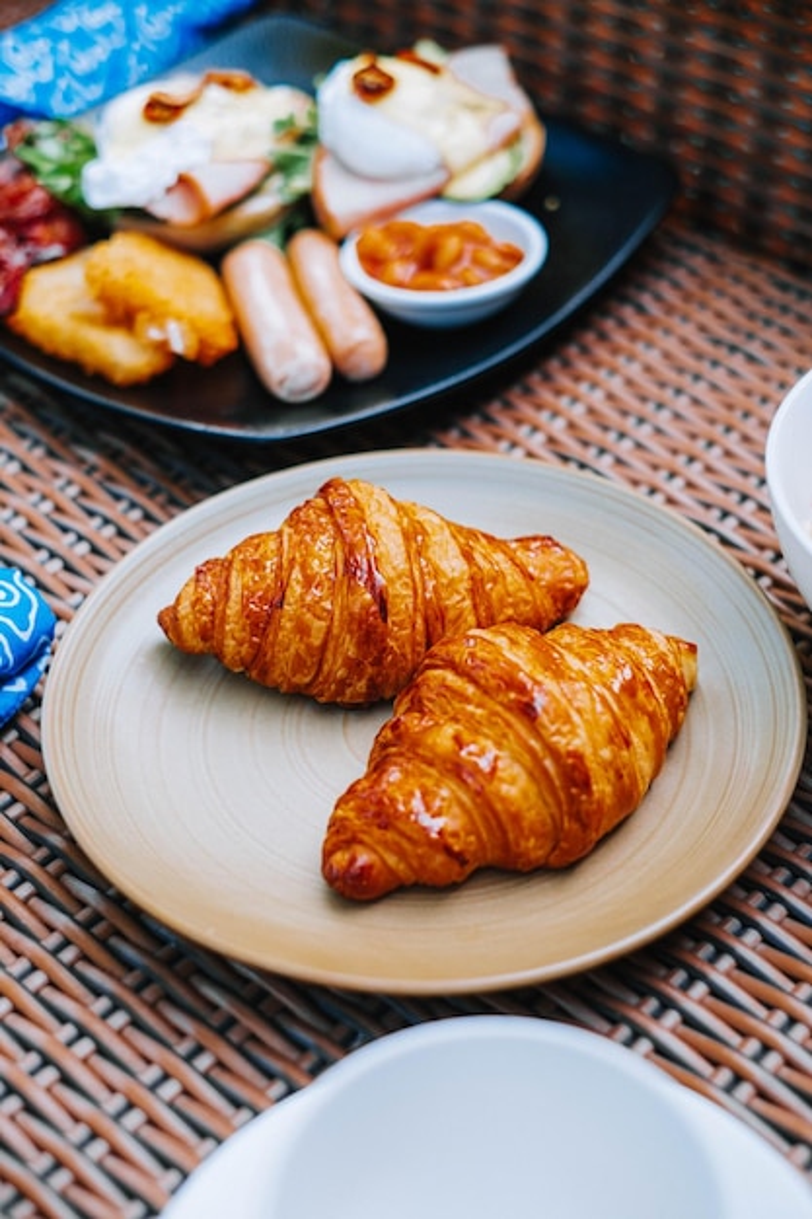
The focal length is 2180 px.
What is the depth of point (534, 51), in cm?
93.4
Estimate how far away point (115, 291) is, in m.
0.824
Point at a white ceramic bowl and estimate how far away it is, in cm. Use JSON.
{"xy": [456, 298], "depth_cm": 81.8}
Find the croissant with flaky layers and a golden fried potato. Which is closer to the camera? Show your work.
Croissant with flaky layers: at (365, 594), depth ~ 67.6 cm
Golden fried potato: at (164, 296), depth ~ 81.8 cm
Comparison: 67.6 < 81.8
Closer: croissant with flaky layers
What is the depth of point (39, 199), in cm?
87.8
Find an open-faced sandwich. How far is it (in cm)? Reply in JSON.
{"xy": [421, 133], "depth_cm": 87.2}
